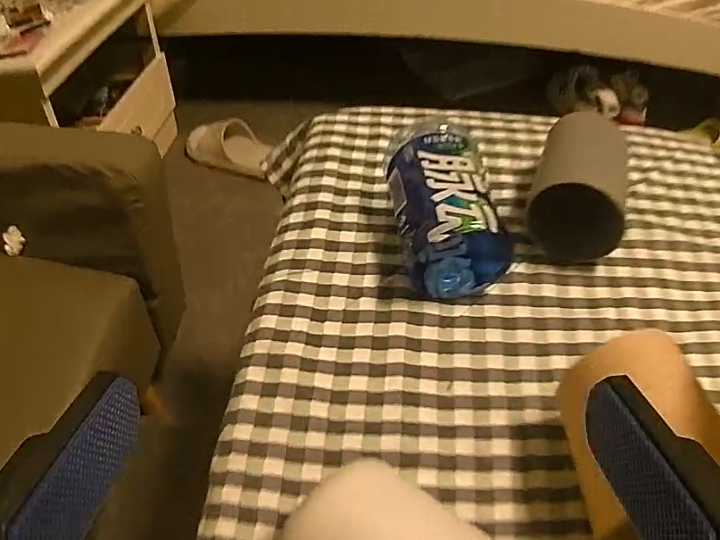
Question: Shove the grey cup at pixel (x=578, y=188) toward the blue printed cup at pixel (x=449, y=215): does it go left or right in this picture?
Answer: left

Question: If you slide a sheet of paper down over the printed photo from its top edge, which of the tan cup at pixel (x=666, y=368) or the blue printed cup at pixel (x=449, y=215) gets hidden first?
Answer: the blue printed cup

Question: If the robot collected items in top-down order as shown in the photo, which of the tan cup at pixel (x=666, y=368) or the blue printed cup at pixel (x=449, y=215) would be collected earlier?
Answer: the blue printed cup

